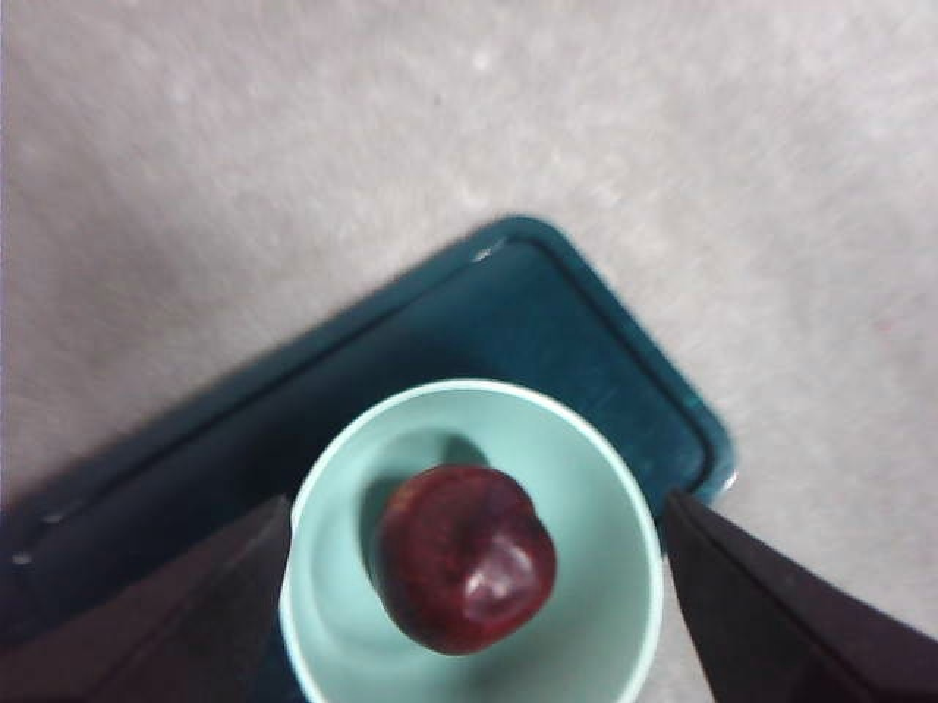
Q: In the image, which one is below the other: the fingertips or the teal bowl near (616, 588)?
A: the teal bowl near (616, 588)
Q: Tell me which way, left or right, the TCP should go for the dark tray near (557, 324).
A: right
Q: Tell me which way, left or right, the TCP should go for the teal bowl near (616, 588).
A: right
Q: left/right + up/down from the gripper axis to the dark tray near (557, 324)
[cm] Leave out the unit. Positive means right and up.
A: 3.5, -2.6
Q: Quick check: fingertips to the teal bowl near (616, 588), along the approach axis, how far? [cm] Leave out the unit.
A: 8.4
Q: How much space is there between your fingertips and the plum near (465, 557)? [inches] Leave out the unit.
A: 3.8
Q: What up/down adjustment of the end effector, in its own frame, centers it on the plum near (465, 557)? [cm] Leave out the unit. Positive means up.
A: -6.4
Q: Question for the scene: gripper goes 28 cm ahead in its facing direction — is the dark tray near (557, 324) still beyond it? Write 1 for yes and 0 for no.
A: 0
